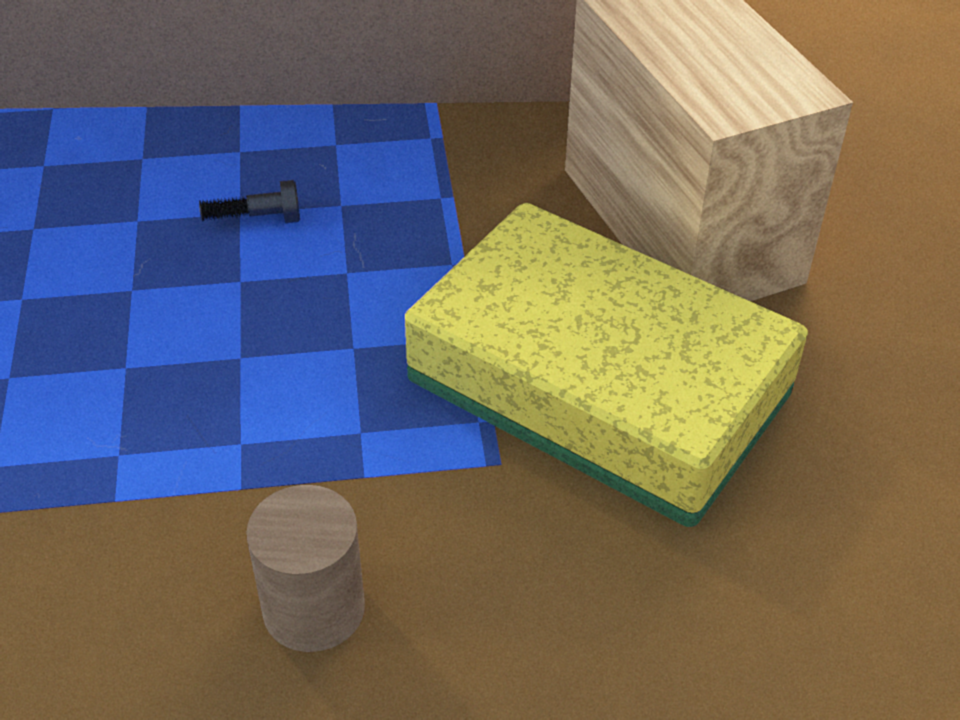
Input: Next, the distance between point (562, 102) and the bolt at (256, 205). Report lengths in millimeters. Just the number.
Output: 137
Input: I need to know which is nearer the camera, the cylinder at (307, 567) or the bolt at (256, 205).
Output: cylinder
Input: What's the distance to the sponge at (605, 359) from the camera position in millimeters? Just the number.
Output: 384
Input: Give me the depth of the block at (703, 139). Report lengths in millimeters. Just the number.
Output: 389
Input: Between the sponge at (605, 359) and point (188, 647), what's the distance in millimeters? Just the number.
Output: 142
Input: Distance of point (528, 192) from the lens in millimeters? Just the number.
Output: 485
